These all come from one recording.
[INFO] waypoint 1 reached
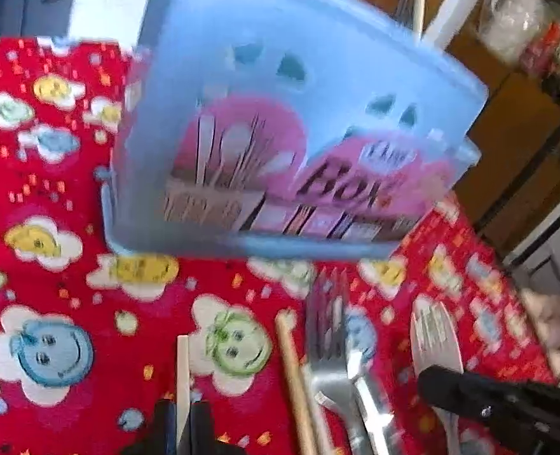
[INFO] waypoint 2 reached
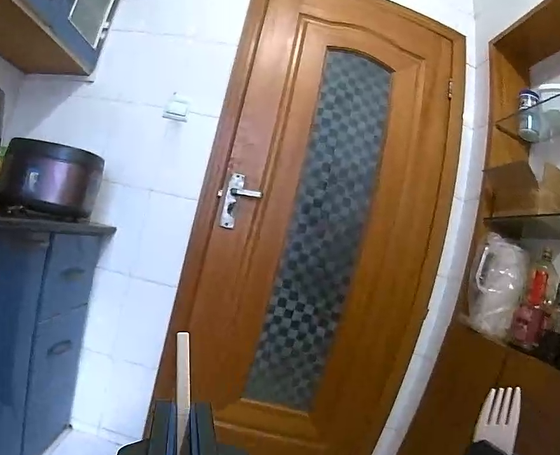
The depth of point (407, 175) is 136.0 cm.
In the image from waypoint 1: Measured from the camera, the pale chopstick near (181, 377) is 12.5 cm away.
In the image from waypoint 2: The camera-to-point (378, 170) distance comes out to 134.9 cm.
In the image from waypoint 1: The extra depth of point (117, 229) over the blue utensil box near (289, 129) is 2.4 cm.
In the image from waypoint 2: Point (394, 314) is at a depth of 133.4 cm.
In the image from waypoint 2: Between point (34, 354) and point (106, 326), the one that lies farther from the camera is point (106, 326).
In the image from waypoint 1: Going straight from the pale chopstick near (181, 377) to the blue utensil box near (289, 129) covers 10.0 cm.
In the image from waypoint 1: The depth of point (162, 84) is 12.7 cm.
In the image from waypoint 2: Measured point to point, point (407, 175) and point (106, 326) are 119.0 cm apart.
